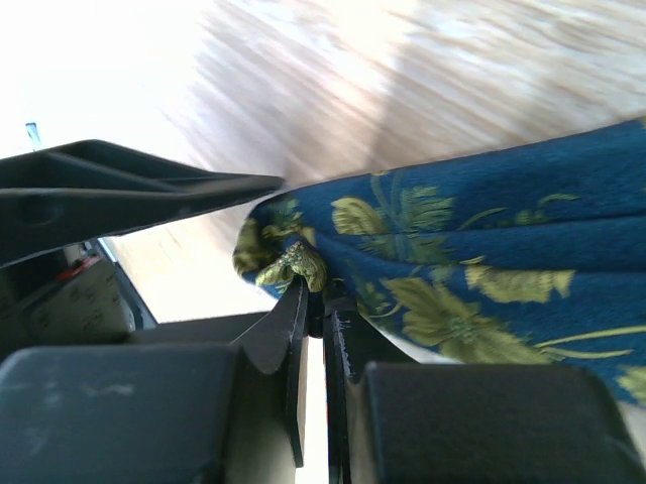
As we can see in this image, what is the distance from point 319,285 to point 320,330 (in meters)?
0.014

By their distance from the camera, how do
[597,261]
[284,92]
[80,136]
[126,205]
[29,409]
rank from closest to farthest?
1. [29,409]
2. [597,261]
3. [126,205]
4. [284,92]
5. [80,136]

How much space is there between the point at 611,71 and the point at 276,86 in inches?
4.03

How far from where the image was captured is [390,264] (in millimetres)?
114

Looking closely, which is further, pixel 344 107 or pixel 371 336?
pixel 344 107

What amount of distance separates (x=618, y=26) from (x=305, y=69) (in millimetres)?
85

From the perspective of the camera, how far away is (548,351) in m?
0.090

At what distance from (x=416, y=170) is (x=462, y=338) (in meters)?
0.046

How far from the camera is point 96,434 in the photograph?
3.0 centimetres

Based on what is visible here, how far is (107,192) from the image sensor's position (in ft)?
0.375

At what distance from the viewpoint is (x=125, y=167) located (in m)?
0.155

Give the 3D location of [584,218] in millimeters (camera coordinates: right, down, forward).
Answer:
(52, -5, 78)

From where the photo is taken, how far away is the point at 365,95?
11.4cm

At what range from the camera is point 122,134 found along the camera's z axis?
0.938 feet

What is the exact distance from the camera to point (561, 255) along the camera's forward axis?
82 millimetres

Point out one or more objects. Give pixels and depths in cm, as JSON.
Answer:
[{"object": "table", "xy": [454, 61], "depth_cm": 9.2}]

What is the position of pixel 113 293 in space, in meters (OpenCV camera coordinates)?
(-0.092, 0.023, 0.172)

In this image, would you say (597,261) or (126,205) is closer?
(597,261)
